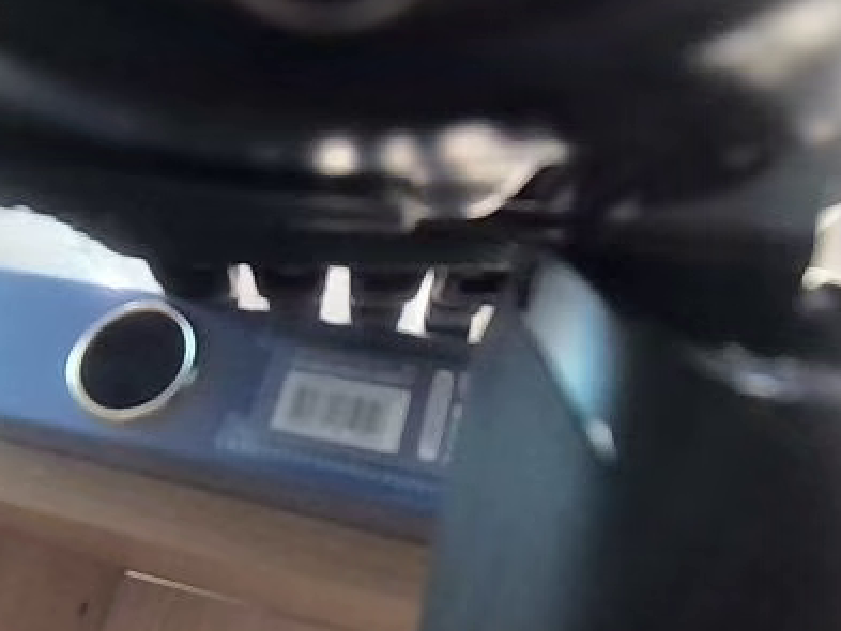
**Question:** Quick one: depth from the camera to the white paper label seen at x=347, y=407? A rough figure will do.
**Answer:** Measured from the camera, the white paper label seen at x=347, y=407 is 10 centimetres away.

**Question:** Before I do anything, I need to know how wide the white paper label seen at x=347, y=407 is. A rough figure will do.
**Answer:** The width of the white paper label seen at x=347, y=407 is 1 centimetre.

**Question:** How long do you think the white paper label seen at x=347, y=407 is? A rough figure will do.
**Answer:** Along its longest axis, the white paper label seen at x=347, y=407 measures 2 centimetres.

